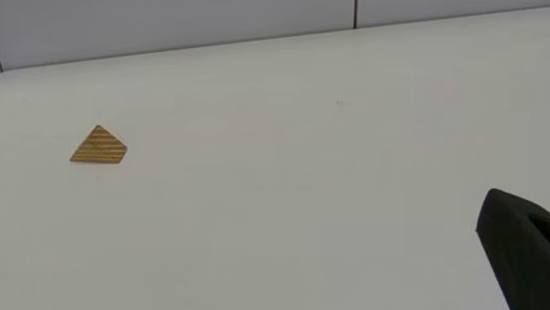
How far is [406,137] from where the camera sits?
1.922ft

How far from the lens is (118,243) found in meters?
0.480

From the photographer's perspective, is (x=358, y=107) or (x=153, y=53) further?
(x=153, y=53)

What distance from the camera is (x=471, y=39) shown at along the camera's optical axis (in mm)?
733

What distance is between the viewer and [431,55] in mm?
707

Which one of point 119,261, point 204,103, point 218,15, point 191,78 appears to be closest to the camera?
point 119,261

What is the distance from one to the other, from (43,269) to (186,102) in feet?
0.812

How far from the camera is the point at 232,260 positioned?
0.462 meters

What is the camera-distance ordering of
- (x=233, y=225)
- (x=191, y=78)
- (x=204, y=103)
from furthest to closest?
(x=191, y=78) → (x=204, y=103) → (x=233, y=225)

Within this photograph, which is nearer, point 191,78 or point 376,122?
point 376,122

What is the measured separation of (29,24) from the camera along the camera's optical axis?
2.349 ft

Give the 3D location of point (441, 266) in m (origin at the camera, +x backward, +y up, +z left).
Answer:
(-0.452, -0.076, -0.111)

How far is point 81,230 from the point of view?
0.493 m

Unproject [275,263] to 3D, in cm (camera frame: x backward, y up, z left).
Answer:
(-45.9, -7.6, 0.0)

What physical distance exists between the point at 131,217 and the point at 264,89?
0.220 meters

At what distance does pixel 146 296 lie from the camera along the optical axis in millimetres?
434

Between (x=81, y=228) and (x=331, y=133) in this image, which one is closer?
(x=81, y=228)

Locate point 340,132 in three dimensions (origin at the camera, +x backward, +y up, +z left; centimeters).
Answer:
(-59.6, 1.9, -5.6)

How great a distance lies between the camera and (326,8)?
0.755 metres

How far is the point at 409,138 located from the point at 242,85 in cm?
18.3

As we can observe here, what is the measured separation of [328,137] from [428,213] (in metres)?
0.126

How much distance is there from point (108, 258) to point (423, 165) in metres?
0.262

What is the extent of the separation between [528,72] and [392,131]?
166 mm
